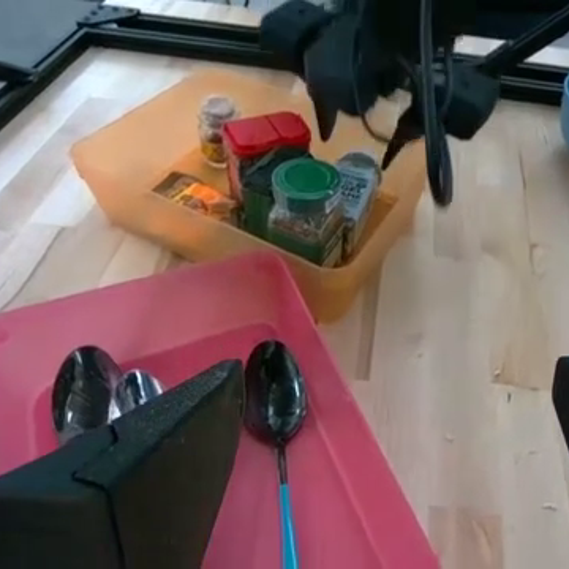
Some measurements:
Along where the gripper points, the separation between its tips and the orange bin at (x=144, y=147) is 37.7 centimeters.
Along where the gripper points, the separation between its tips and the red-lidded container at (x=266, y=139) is 32.0 centimeters.
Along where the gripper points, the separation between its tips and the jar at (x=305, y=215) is 23.6 centimeters.
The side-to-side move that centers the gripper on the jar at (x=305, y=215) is 4.2 centimeters to the left.
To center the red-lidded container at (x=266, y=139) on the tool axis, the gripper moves 8.0 centimeters to the left and 2.8 centimeters up.
